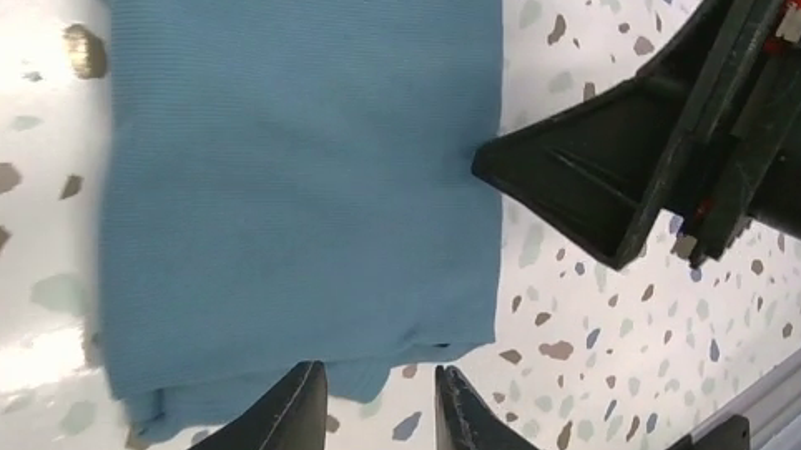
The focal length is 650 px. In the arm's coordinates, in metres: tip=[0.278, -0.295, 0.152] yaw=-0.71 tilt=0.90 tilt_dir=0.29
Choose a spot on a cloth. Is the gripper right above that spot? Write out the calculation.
Cloth: pixel (298, 213)
Spot straight below the gripper: (195, 293)
Gap right in the image ≈ 0.043 m
Gap up in the image ≈ 0.032 m
Image right, in the arm's axes = (cos(yaw), sin(yaw)) = (cos(-0.71), sin(-0.71)) = (0.758, -0.652)
Image up, in the arm's axes = (-sin(yaw), cos(yaw)) = (0.652, 0.758)
Move = gap right * image right + gap up * image up = 0.043 * (0.758, -0.652) + 0.032 * (0.652, 0.758) = (0.053, -0.004) m
Goal = tip + move = (0.278, -0.295) + (0.053, -0.004) = (0.331, -0.299) m
Length of the move = sqrt(0.053^2 + (-0.004)^2) = 0.053 m
Lined up (within 0.02 m)? 0.053 >= 0.02, so no
